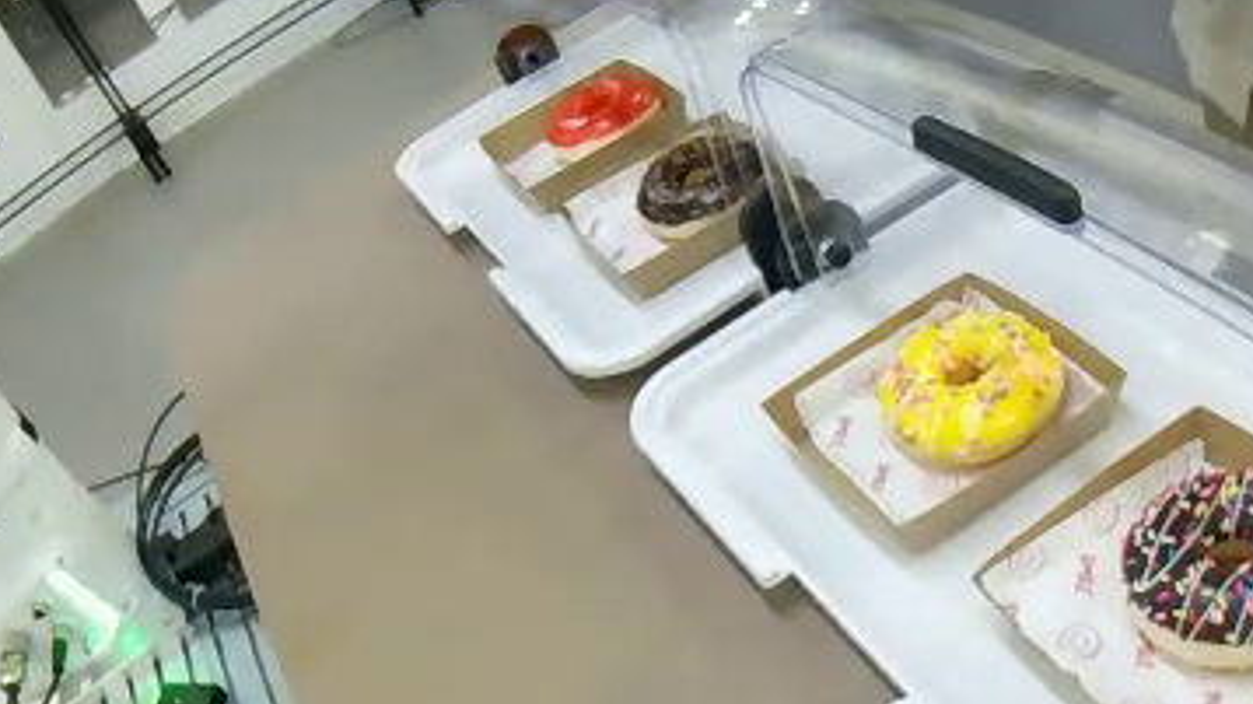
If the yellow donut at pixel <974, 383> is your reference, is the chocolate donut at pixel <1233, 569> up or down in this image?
down
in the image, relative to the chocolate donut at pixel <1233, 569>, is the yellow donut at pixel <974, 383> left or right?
left
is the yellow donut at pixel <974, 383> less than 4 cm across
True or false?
false
